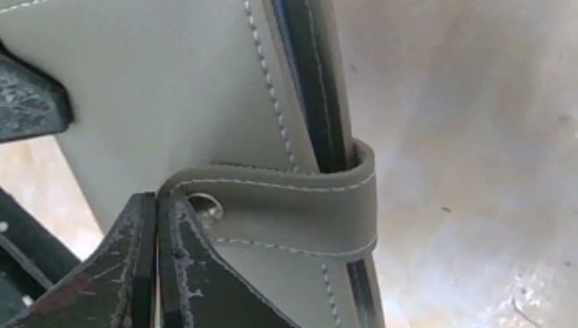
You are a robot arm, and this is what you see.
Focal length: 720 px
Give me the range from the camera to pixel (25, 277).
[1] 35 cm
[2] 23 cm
[1] 35 cm
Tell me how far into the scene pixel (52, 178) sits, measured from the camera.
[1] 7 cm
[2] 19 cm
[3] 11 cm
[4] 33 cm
[4] 33 cm
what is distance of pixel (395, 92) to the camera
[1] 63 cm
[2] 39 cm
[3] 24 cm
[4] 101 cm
[3] 24 cm
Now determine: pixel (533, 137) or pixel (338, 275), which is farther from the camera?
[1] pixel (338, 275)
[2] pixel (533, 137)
[2] pixel (533, 137)
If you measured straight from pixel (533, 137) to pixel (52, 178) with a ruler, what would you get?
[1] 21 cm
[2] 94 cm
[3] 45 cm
[1] 21 cm
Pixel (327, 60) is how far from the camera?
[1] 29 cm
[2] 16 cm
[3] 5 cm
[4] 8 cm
[2] 16 cm
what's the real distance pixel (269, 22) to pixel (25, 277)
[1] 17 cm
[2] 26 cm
[2] 26 cm
